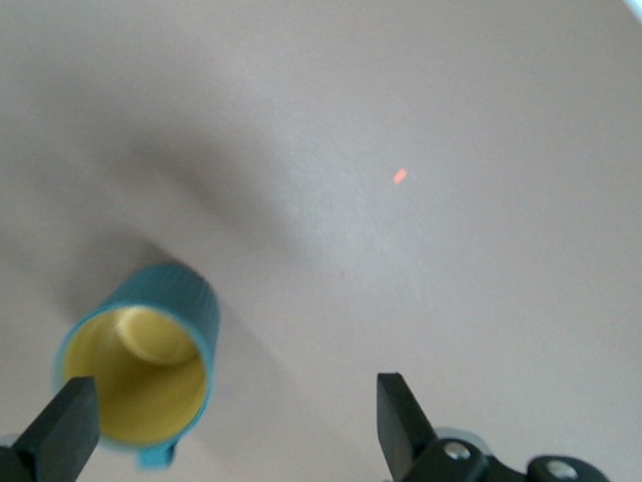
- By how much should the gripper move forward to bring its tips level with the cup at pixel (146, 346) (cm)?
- 16.6 cm or so.
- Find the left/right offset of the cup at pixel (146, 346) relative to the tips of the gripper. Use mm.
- About 73 mm left, I think.
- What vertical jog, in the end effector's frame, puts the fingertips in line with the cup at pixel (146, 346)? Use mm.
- It's 56 mm down.
